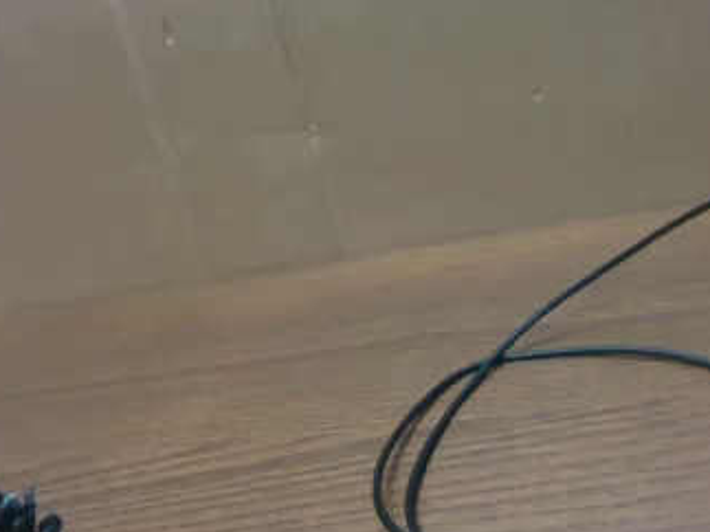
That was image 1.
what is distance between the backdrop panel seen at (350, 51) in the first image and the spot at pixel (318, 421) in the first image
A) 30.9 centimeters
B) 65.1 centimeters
A
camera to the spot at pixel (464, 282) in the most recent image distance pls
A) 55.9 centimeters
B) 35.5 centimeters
A
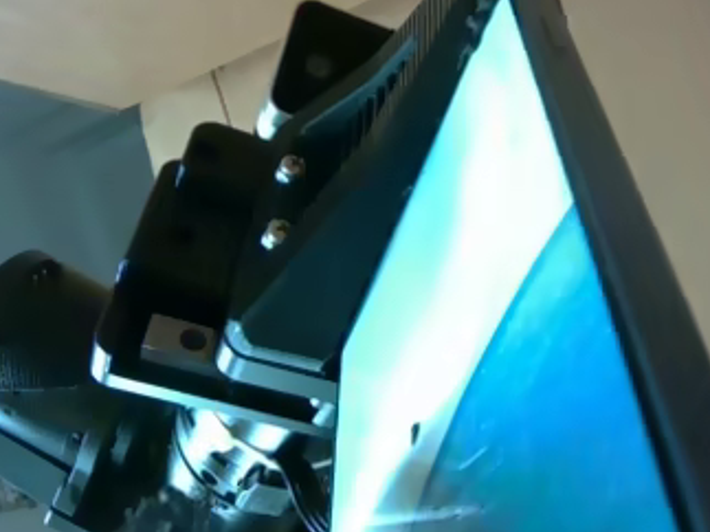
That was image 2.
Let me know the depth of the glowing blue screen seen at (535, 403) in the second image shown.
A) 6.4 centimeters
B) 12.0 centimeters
A
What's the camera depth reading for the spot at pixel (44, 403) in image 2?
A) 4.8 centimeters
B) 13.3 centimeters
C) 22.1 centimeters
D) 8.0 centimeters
C
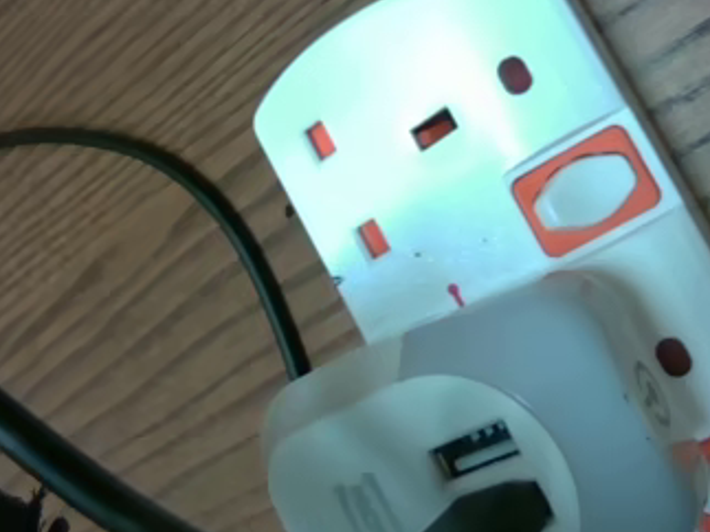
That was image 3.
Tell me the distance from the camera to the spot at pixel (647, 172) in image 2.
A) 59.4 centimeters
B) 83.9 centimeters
B
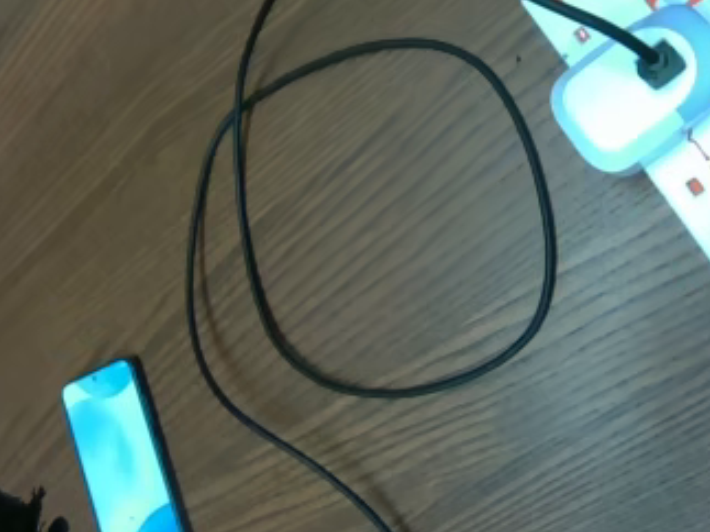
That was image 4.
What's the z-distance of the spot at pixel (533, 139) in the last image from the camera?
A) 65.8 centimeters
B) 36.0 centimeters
B
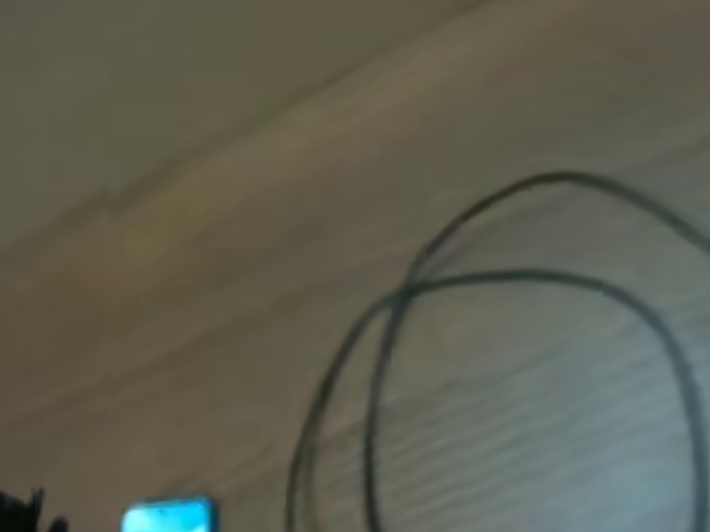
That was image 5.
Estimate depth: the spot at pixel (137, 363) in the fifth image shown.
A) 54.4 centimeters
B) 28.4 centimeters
A
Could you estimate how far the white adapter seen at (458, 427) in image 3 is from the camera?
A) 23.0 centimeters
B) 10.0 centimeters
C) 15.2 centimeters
B
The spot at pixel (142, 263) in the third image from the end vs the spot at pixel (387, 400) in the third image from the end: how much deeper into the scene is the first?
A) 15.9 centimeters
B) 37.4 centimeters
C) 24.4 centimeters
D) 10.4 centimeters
D
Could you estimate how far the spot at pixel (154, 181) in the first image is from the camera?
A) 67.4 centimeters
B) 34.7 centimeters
A
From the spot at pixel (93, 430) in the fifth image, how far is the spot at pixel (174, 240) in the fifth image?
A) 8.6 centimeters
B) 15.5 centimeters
B
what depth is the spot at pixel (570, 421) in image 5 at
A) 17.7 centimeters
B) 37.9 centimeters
B
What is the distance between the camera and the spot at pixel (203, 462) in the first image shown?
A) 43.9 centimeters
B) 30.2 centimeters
A
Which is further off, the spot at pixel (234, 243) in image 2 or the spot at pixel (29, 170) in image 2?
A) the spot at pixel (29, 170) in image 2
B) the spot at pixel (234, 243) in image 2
A
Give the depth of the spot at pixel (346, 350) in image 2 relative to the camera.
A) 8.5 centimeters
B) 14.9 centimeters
B
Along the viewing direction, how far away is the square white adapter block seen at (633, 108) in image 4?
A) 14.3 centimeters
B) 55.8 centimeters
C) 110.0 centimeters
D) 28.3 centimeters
D
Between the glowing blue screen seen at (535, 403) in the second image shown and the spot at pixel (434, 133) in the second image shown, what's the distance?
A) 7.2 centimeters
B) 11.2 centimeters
A
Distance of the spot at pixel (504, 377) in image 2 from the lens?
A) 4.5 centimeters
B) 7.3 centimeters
B
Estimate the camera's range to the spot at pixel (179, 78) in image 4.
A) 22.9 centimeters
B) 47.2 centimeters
B
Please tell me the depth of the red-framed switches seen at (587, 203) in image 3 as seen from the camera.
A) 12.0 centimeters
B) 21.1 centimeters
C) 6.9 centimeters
A
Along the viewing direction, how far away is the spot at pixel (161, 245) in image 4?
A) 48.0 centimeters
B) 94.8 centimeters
A
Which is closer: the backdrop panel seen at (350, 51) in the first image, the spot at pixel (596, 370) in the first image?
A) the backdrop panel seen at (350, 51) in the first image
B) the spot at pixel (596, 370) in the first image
B
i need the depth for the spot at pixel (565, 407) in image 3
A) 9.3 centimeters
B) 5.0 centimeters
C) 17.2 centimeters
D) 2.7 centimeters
A
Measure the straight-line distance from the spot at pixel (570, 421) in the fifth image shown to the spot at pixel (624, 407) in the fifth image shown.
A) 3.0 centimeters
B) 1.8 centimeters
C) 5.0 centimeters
A
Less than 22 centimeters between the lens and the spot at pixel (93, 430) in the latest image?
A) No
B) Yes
A
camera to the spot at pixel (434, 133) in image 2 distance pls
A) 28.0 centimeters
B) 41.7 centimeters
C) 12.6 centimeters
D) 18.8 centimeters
C
